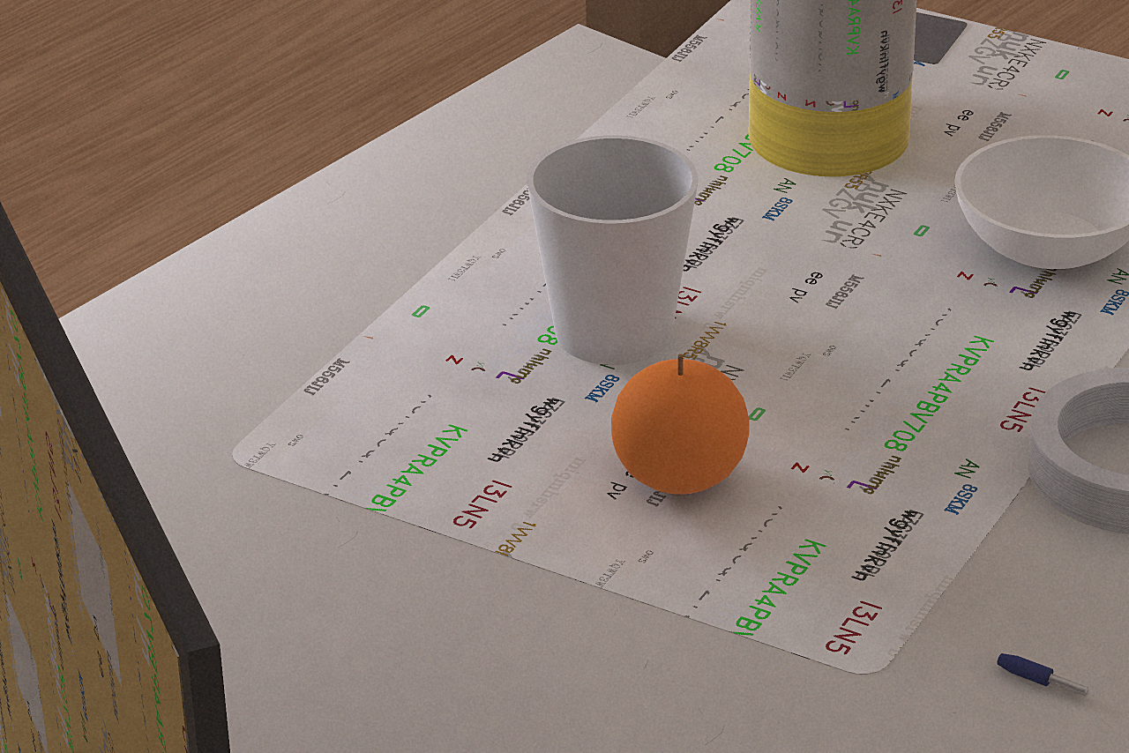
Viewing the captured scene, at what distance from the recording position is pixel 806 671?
1.398 metres

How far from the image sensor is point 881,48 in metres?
1.702

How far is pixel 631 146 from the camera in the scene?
1.599 meters

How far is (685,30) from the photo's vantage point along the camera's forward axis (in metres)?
3.094

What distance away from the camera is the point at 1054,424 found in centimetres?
150.4

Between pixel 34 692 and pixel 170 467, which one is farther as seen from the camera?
pixel 170 467

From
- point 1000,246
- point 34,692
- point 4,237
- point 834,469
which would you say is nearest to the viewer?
point 4,237

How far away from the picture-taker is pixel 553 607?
1.437 metres

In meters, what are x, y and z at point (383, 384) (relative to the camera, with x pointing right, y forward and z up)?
(-0.089, 1.582, -0.004)

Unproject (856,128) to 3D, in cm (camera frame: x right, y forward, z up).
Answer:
(15.5, 172.3, 13.2)

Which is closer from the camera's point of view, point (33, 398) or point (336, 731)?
point (33, 398)

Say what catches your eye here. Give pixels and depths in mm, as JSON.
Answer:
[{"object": "cup", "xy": [613, 261], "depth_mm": 1549}]

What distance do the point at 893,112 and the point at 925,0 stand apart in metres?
1.480

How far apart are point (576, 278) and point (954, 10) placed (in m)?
1.677

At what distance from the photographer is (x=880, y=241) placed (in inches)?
66.32

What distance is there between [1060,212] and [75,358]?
36.35 inches

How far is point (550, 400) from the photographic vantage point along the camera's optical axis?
1569 mm

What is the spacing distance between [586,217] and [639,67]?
0.250 meters
